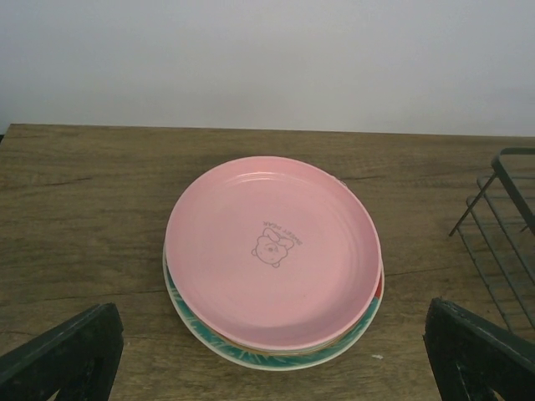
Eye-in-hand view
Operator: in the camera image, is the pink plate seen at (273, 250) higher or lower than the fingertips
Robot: Higher.
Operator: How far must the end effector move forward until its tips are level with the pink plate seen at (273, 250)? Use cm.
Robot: Around 20.0 centimeters.
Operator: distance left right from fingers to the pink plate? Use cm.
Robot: Right: 0.2 centimeters.
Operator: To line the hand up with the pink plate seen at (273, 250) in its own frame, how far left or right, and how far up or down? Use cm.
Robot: Right: 0.2 centimeters / down: 10.5 centimeters.
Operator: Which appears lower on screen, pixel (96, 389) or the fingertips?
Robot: Pixel (96, 389).
